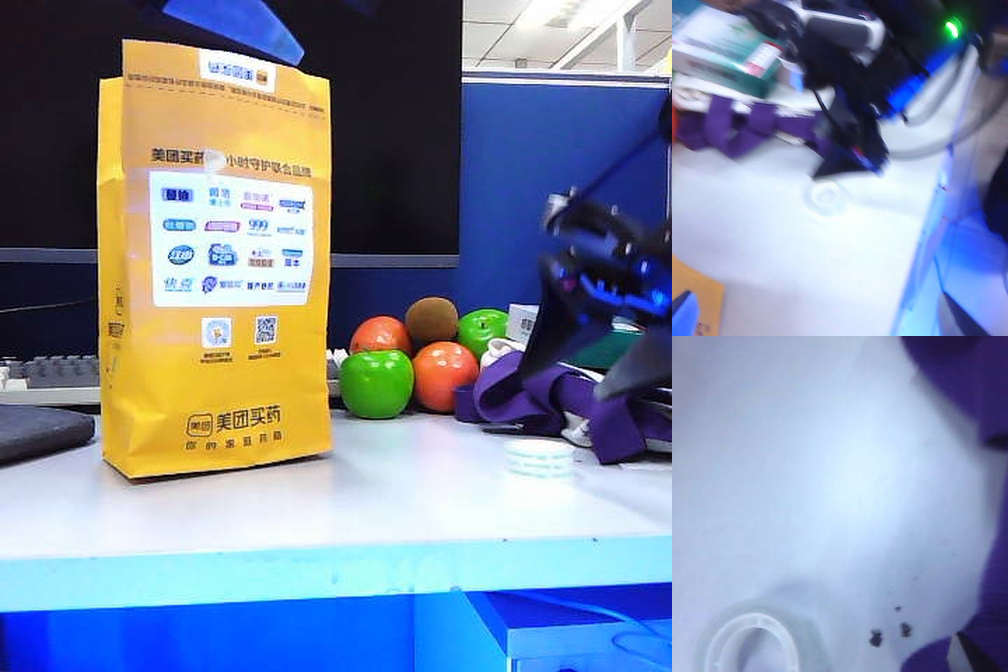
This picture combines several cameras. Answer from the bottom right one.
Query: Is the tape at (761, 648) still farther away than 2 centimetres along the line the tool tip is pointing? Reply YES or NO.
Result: YES
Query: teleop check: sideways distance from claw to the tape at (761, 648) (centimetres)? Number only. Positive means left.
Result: 2.2
